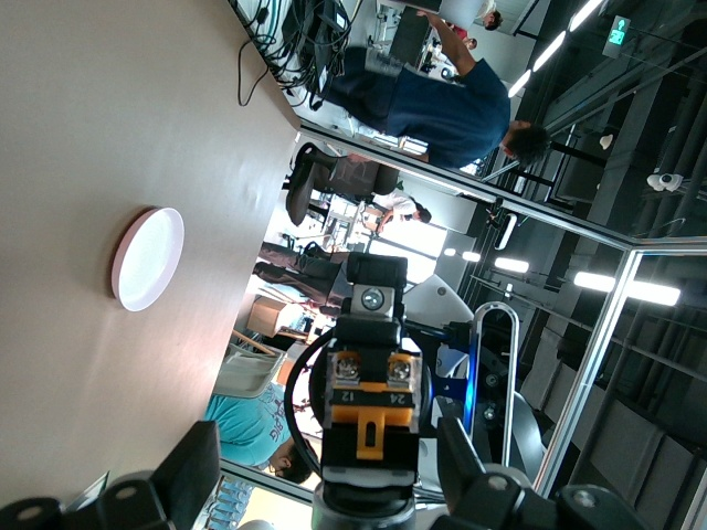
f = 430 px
fingertip-to-switch lateral offset ... right by 1.6 cm
fingers-to-switch vertical offset, gripper frame ... up by 1.6 cm
